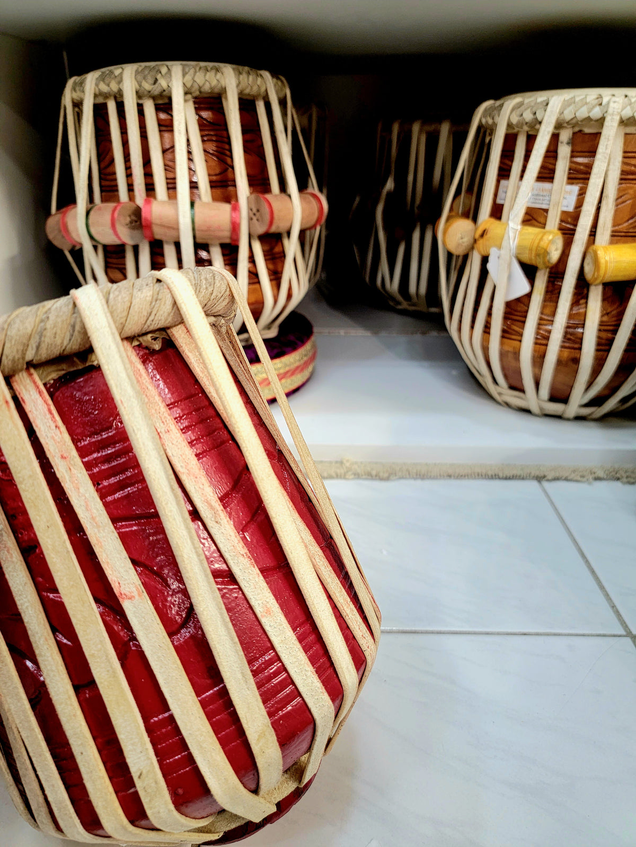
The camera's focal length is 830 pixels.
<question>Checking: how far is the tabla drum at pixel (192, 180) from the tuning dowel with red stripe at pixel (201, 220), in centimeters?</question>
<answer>4.0</answer>
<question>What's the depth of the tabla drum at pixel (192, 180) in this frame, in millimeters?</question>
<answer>676</answer>
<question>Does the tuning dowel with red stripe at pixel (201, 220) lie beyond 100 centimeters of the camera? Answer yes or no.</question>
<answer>No</answer>
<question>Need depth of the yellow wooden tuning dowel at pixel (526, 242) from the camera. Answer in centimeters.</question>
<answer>66.7</answer>
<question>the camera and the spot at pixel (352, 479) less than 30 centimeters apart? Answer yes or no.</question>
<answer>No</answer>
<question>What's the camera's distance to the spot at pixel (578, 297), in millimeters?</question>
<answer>684</answer>
